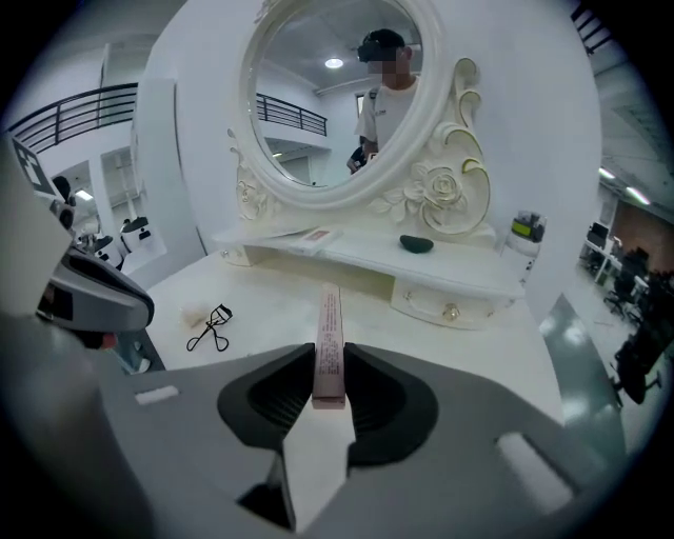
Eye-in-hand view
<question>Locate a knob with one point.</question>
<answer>column 450, row 311</answer>
